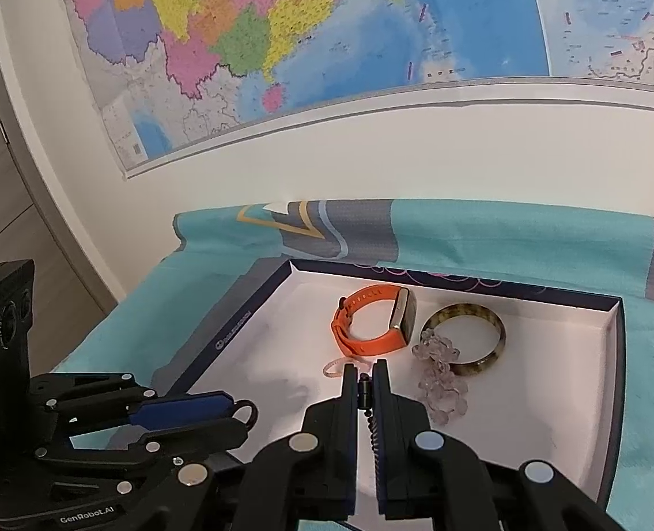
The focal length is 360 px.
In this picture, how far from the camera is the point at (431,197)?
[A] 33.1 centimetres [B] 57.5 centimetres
A
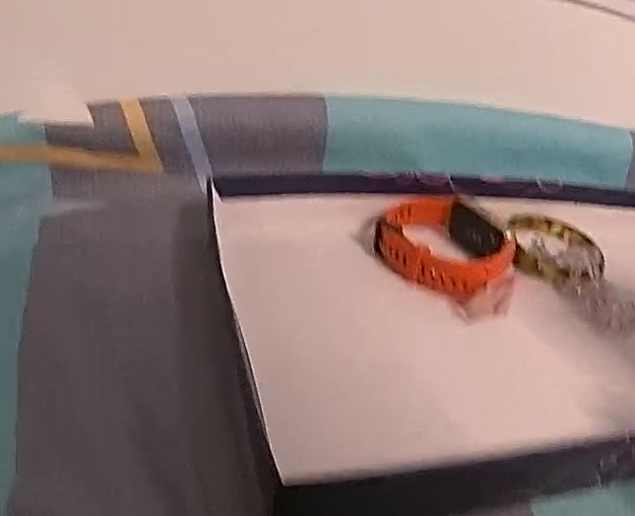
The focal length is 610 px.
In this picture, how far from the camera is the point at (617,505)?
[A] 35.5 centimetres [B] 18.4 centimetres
B
